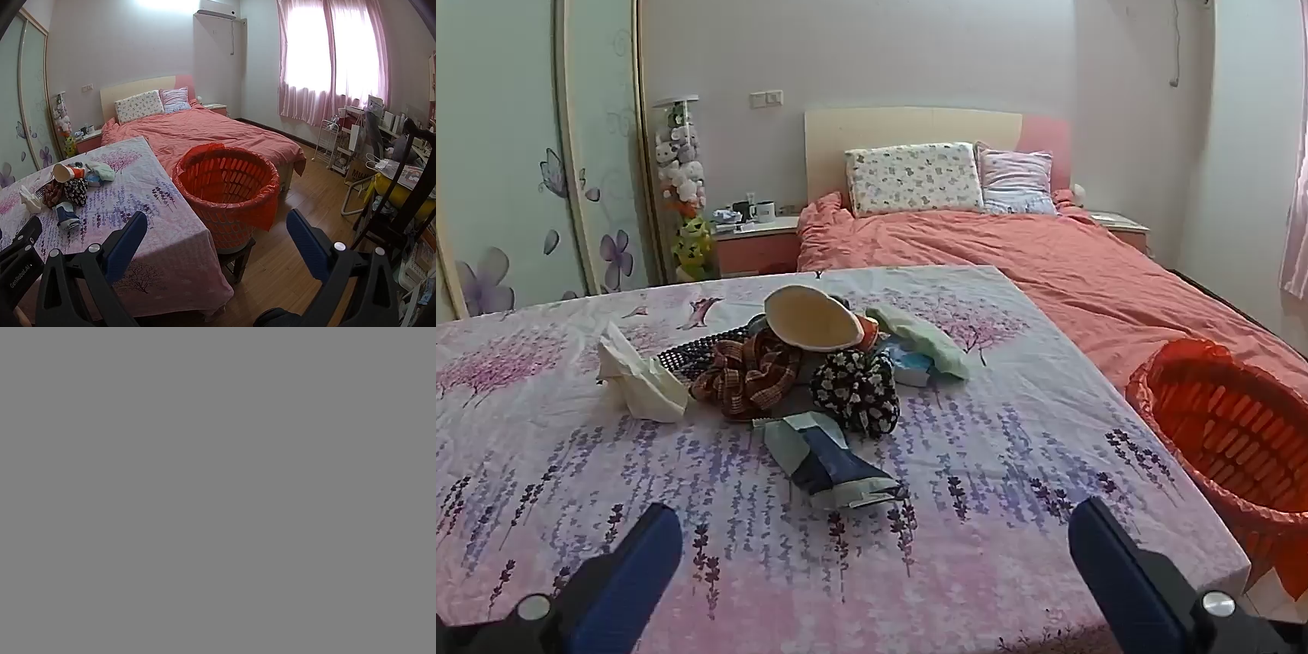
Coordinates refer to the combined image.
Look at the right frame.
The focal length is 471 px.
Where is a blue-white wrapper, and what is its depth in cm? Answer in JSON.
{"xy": [839, 466], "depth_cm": 28.3}
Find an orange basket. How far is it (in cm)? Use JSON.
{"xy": [1243, 428], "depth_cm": 47.1}
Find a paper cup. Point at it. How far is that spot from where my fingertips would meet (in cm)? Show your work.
Where the fingertips would meet: pixel (877, 503), depth ≈ 13.1 cm
Paper cup: pixel (810, 319), depth ≈ 37.8 cm
Ahead = object depth − fingertip depth = 37.8 − 13.1 = 24.7 cm
Right of the fingertips ≈ -5.5 cm
Down from the fingertips ≈ -8.5 cm
Distance = √(ahead² + right² + down²) = √(24.7² + (-5.5)² + (-8.5)²) = 26.7 cm
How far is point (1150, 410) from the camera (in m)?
0.392
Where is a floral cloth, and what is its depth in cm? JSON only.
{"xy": [499, 478], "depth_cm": 29.7}
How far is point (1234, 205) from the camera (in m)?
2.235
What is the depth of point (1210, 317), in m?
1.228
